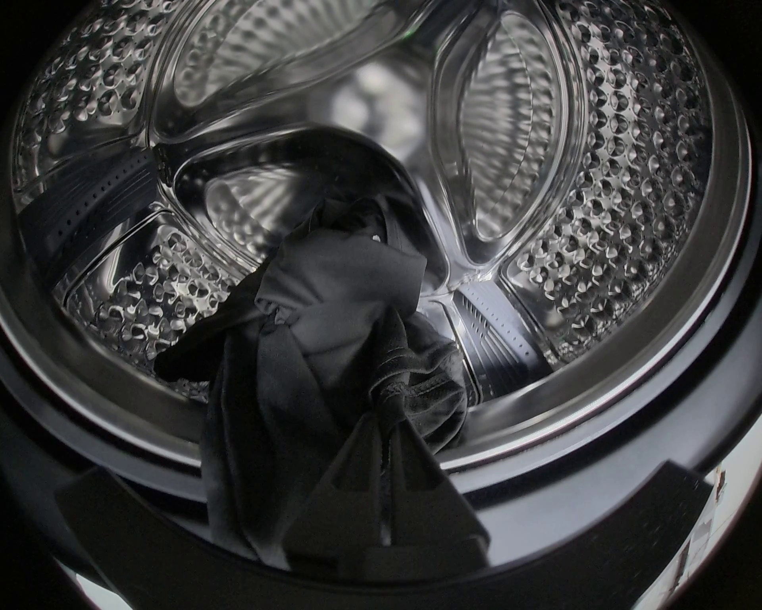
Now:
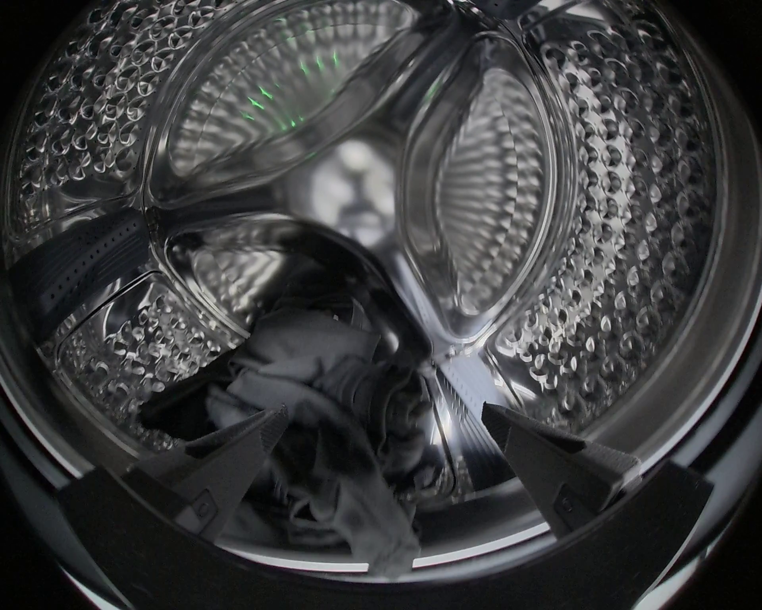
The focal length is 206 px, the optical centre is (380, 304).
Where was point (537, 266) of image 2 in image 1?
[548, 197]
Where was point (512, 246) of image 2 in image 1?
[524, 178]
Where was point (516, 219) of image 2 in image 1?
[529, 152]
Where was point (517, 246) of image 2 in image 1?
[529, 177]
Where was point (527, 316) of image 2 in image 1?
[539, 243]
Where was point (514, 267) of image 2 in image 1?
[526, 197]
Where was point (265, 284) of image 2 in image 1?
[283, 210]
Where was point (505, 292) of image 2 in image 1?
[519, 220]
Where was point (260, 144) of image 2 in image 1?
[278, 67]
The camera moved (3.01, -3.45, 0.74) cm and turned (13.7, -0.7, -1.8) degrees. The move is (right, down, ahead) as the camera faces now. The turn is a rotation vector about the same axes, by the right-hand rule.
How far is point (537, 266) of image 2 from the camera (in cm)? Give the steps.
Same point in image 1: (548, 197)
Lens distortion: too large to triangulate
Estimated depth: about 22.1 cm
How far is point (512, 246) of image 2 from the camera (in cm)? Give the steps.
Same point in image 1: (524, 178)
Lens distortion: too large to triangulate
Estimated depth: about 23.1 cm
